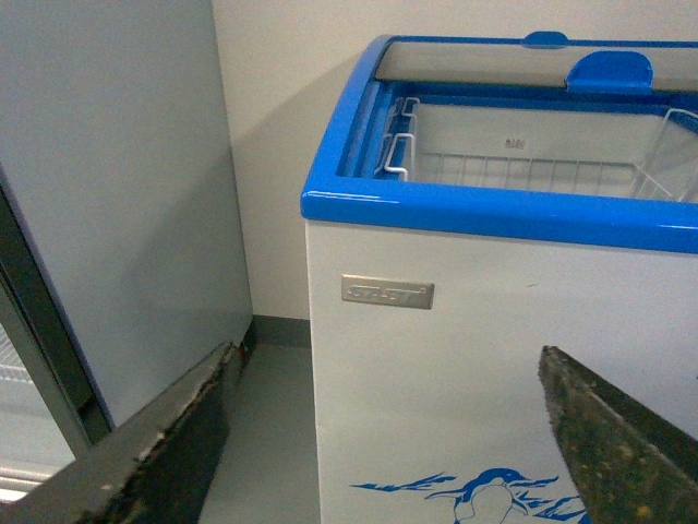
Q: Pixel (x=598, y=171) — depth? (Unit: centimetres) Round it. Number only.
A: 78
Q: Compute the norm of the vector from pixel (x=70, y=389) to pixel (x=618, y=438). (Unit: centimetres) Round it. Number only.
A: 62
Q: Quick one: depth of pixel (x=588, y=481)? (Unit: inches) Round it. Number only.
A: 3
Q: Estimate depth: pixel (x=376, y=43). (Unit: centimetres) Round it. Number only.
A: 63
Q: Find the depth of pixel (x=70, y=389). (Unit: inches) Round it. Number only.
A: 21
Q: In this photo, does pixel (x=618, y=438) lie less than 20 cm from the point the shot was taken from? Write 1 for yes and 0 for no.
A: 1
